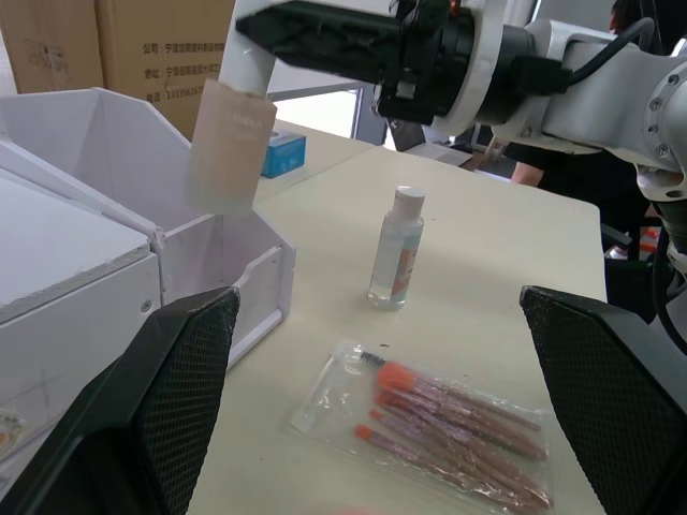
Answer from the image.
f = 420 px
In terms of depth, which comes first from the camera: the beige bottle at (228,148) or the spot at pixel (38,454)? spot at pixel (38,454)
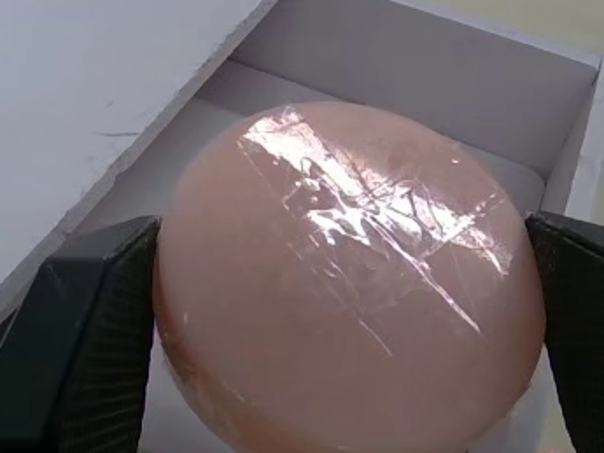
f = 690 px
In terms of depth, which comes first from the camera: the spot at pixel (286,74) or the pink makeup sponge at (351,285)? pink makeup sponge at (351,285)
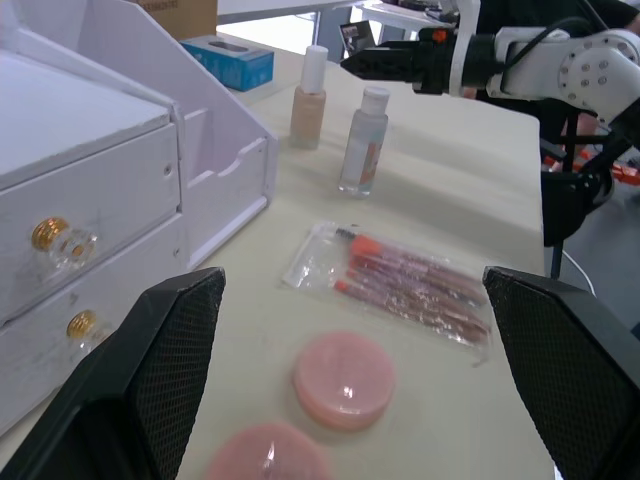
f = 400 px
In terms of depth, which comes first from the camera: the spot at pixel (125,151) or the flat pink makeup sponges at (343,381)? spot at pixel (125,151)
